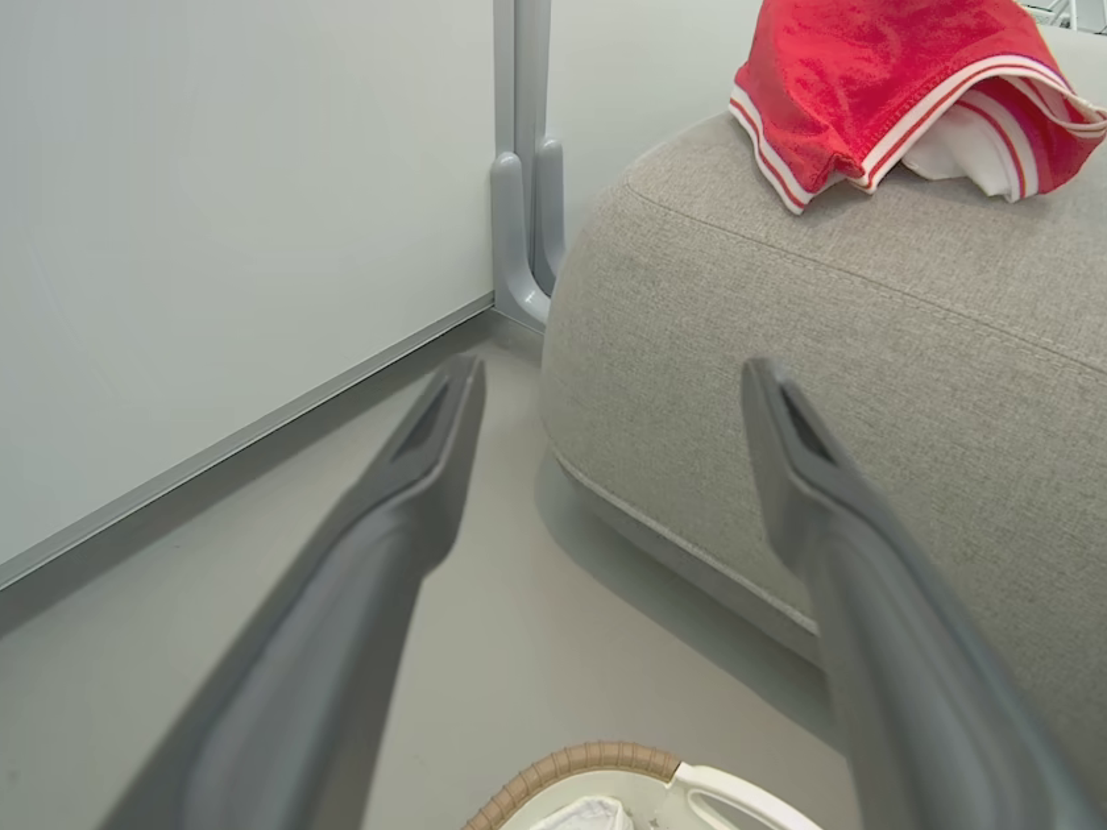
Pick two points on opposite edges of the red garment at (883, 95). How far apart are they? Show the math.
Physical size ≈ 19.0 cm
Endpoints: (740, 68), (1103, 137)
Size in the image = √((1103 - 740)² + (137 - 68)²) = 369 px
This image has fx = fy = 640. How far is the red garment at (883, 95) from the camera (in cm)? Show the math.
Distance from the camera = focal length × physical size / size in the image = 640 × 19.0 / 369 = 33.0 cm
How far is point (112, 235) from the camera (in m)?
0.395
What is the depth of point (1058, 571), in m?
0.285
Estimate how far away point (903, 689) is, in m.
0.061
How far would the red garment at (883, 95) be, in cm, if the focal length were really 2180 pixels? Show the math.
Distance from the camera = focal length × physical size / size in the image = 2180 × 19.0 / 369 = 112.2 cm
